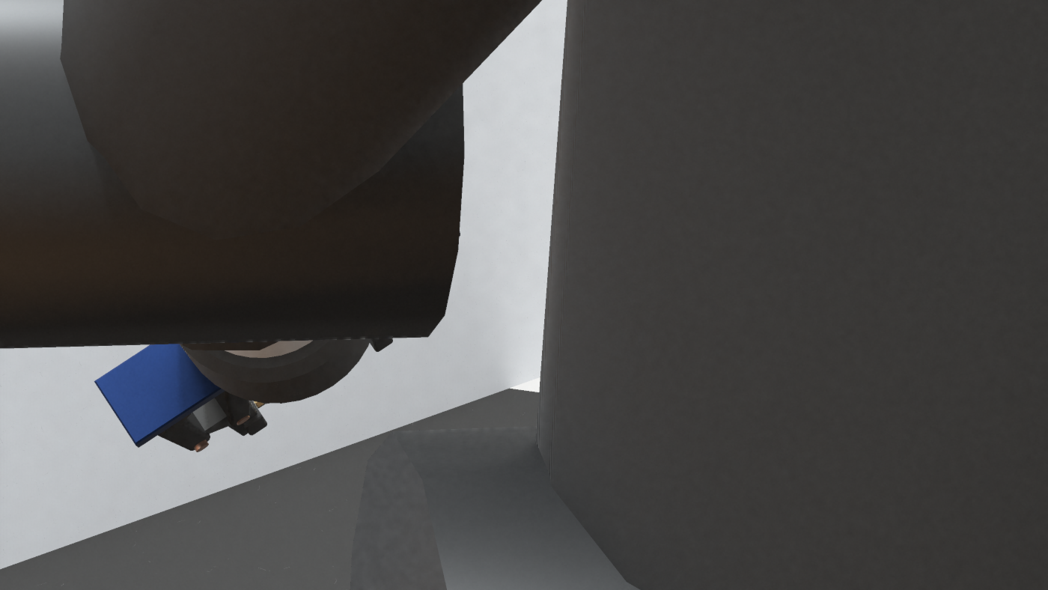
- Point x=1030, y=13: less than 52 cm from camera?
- Yep
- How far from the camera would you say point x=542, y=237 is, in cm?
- ~509.7 cm
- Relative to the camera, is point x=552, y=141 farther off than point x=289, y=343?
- Yep
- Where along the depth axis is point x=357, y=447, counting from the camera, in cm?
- ~454.9 cm
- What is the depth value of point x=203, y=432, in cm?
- ~70.2 cm
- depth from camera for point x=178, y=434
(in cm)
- ~68.0 cm
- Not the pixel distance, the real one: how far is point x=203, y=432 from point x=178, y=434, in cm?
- ~2.2 cm
